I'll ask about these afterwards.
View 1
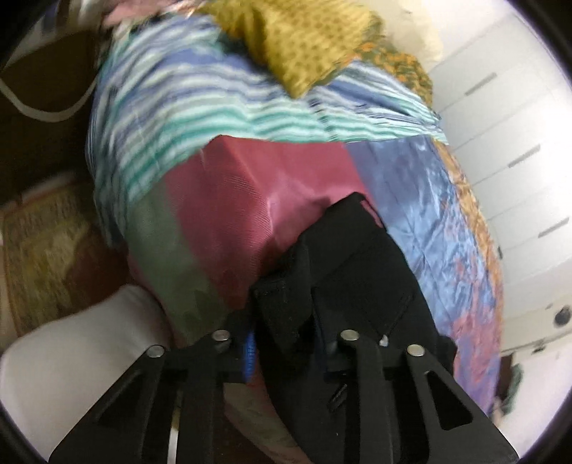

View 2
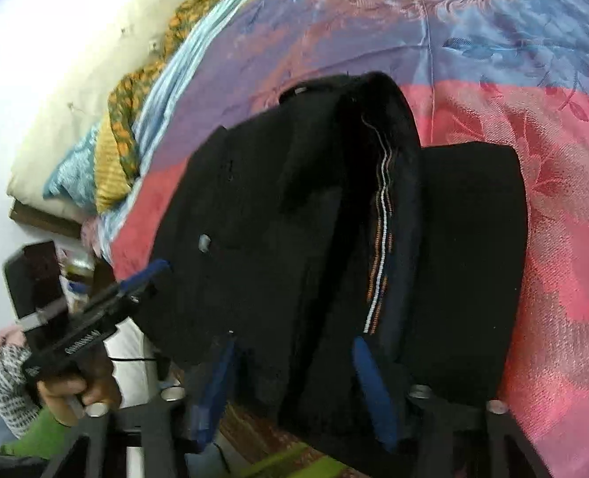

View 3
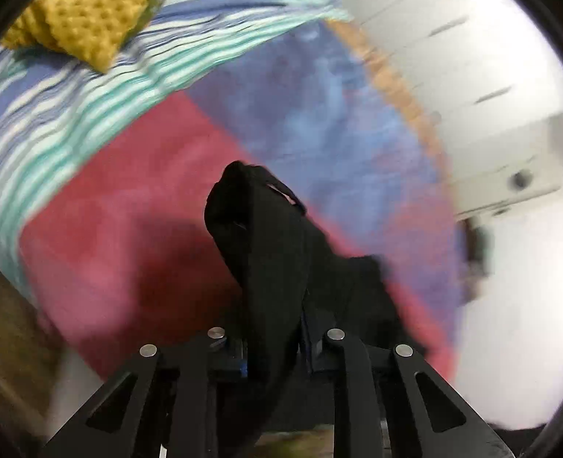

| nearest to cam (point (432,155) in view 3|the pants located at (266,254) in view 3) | pants located at (266,254) in view 3 |
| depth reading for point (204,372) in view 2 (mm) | 79 |
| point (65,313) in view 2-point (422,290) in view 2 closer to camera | point (422,290) in view 2 |
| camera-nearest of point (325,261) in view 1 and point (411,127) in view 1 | point (325,261) in view 1 |
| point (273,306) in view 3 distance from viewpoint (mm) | 85 |
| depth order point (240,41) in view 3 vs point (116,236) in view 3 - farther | point (240,41) in view 3 |
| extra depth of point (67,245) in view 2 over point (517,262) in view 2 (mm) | 829 |
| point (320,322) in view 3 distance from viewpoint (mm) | 86 |
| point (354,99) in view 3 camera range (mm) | 406 |
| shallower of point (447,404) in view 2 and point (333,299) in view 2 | point (447,404) in view 2 |
